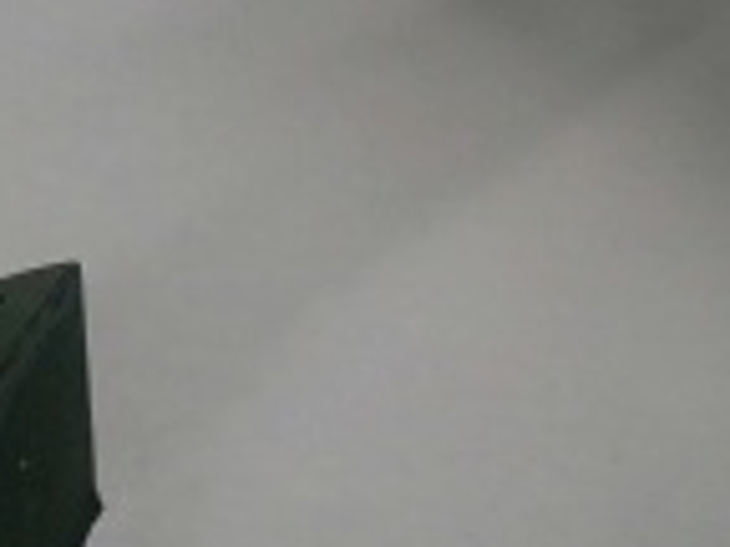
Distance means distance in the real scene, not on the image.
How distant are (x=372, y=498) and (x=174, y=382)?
38 millimetres

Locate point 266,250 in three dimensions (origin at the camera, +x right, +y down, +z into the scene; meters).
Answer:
(-0.018, -0.004, 0.196)

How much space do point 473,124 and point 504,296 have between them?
0.141ft

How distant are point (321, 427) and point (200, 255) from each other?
0.119 ft

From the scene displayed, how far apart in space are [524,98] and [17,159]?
0.395ft

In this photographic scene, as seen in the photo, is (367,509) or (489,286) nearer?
(367,509)

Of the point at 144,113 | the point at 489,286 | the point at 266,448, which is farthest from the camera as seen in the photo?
the point at 489,286

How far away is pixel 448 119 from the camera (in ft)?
0.78

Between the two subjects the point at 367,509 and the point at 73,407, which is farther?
the point at 367,509

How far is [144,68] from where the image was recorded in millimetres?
203

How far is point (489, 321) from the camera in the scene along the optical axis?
0.21 m

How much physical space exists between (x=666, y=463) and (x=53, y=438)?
15.6 centimetres

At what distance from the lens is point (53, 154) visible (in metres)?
0.18

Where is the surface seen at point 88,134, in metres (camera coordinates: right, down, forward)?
(-0.048, -0.024, 0.190)

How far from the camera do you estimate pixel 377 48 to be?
238mm

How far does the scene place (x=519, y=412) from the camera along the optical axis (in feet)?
0.68

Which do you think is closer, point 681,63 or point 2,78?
point 2,78

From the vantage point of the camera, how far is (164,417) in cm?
17.0

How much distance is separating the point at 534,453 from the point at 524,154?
7.2cm

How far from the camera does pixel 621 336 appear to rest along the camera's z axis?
0.23m

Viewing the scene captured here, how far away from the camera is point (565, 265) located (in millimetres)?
232

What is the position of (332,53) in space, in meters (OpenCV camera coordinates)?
(-0.007, -0.045, 0.230)

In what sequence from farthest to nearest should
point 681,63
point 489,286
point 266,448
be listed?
point 681,63 → point 489,286 → point 266,448
